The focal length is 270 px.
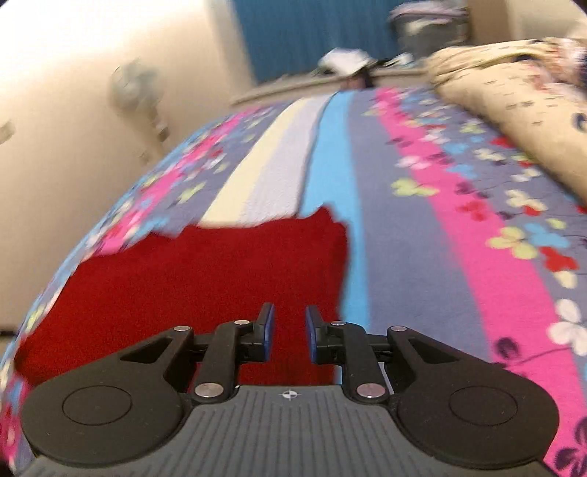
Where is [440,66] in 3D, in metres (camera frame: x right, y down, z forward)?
(0.624, -0.749, 0.843)

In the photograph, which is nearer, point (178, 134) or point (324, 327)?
point (324, 327)

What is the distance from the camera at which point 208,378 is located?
2.41 inches

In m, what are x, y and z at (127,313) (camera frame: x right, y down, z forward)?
(-0.227, 0.094, 0.325)

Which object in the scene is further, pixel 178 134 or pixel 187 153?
pixel 178 134

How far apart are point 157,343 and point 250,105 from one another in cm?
213.2

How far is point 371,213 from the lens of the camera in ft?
1.325

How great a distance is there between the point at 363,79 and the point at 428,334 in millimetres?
1872

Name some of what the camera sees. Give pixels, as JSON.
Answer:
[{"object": "beige patterned duvet", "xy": [514, 95]}]

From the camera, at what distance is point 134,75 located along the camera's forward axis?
1419 millimetres

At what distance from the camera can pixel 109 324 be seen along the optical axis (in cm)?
31.4

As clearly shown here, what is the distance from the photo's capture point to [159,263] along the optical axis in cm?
39.1

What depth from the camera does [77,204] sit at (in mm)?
1299

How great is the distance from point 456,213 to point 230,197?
428 mm

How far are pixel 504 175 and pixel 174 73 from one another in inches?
87.13

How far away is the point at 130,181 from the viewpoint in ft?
5.816

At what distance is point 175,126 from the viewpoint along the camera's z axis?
1974mm

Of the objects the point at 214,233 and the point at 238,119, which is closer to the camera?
the point at 214,233
